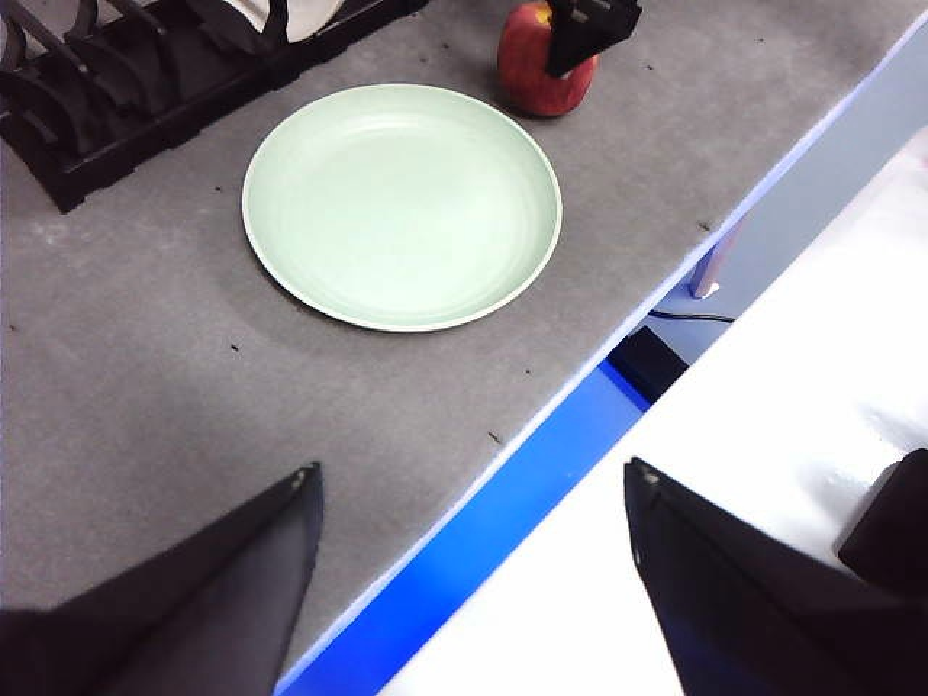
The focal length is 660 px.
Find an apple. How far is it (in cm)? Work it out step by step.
Position in the image: (543, 94)
Edge pixels: (505, 27), (579, 103)
Apparent size = √((579 - 505)² + (103 - 27)²) = 106 px
True size ≈ 7.2 cm
Depth = focal length × true size / apparent size = 660 × 7.2 / 106 = 44.8 cm
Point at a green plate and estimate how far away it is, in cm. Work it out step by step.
Position in the image: (400, 203)
Edge pixels: (242, 208), (560, 208)
Apparent size = 560 - 242 = 318 px
True size ≈ 19.9 cm
Depth = focal length × true size / apparent size = 660 × 19.9 / 318 = 41.3 cm
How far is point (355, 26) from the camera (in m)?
0.504
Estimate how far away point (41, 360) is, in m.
0.371
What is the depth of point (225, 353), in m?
0.382
